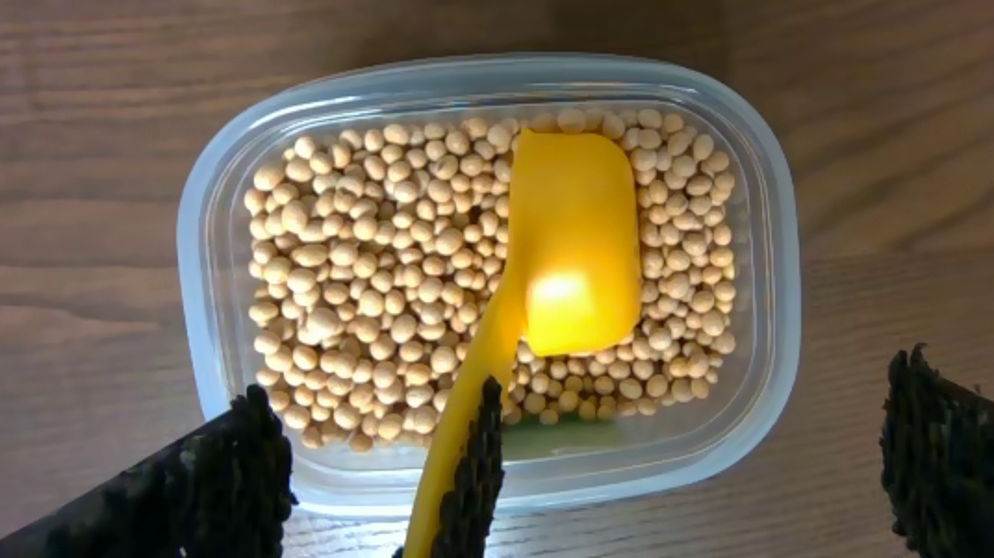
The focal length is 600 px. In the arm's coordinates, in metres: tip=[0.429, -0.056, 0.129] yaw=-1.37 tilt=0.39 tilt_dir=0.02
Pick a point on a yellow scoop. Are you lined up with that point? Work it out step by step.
Yellow scoop: pixel (566, 295)
Spot straight below the gripper: (550, 344)
Gap right in the image ≈ 0.004 m
Gap up in the image ≈ 0.014 m
Image right, in the arm's axes = (cos(yaw), sin(yaw)) = (cos(-1.37), sin(-1.37)) = (0.199, -0.980)
Image up, in the arm's axes = (-sin(yaw), cos(yaw)) = (0.980, 0.199)
Move = gap right × image right + gap up × image up = 0.004 × (0.199, -0.980) + 0.014 × (0.980, 0.199) = (0.015, -0.001) m
New position = tip + move = (0.429, -0.056) + (0.015, -0.001) = (0.444, -0.057) m
Distance to move = √(0.015² + (-0.001)²) = 0.015 m
Lined up (within 0.02 m)? 0.015 < 0.02, so yes
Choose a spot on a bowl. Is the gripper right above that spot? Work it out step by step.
Bowl: pixel (592, 462)
Spot straight below the gripper: (550, 344)
Gap right in the image ≈ 0.012 m
Gap up in the image ≈ -0.035 m
Image right, in the arm's axes = (cos(yaw), sin(yaw)) = (cos(-1.37), sin(-1.37)) = (0.199, -0.980)
Image up, in the arm's axes = (-sin(yaw), cos(yaw)) = (0.980, 0.199)
Move = gap right × image right + gap up × image up = 0.012 × (0.199, -0.980) + (-0.035) × (0.980, 0.199) = (-0.032, -0.019) m
New position = tip + move = (0.429, -0.056) + (-0.032, -0.019) = (0.397, -0.075) m
Distance to move = √((-0.032)² + (-0.019)²) = 0.037 m
Lined up (within 0.02 m)? 0.037 ≥ 0.02, so no
